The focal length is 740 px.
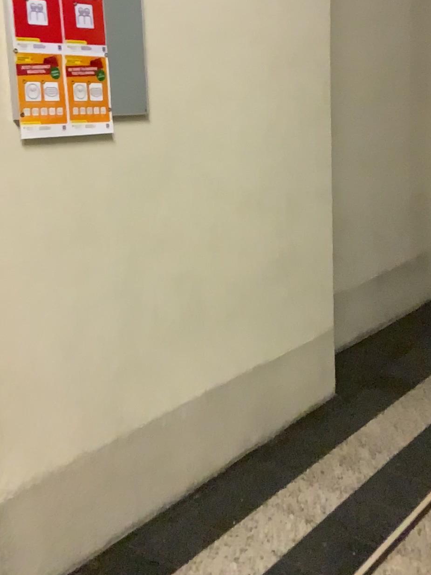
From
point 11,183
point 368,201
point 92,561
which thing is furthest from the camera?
point 368,201

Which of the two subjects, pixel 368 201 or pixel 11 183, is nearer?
pixel 11 183

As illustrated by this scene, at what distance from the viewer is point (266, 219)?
2.71 metres

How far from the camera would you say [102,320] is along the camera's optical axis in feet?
6.97

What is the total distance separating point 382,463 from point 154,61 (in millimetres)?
1549

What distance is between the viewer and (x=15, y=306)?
6.12 ft

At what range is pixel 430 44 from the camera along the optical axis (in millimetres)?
4237

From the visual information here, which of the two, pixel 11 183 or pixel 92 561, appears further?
pixel 92 561

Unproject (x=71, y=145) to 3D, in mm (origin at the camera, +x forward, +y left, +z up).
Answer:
(1945, 383, 376)

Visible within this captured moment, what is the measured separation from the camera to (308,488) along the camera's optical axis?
2464 millimetres

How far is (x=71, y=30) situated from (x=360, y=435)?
1789 mm

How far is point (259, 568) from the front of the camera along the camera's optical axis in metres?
2.07

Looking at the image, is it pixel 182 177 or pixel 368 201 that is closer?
pixel 182 177

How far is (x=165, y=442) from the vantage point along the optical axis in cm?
241

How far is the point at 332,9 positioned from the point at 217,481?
218 cm

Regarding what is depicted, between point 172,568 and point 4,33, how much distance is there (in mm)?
1459

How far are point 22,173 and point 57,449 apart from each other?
76cm

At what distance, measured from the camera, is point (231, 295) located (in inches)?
102

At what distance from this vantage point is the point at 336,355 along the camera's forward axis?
146 inches

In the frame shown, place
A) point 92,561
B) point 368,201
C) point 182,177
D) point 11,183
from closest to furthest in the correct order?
point 11,183 → point 92,561 → point 182,177 → point 368,201

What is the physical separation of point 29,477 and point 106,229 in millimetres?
685

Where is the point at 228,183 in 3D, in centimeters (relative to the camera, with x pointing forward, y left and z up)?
(250, -4, 35)

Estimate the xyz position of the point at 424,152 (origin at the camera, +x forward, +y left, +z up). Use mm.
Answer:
(4328, -1246, 804)
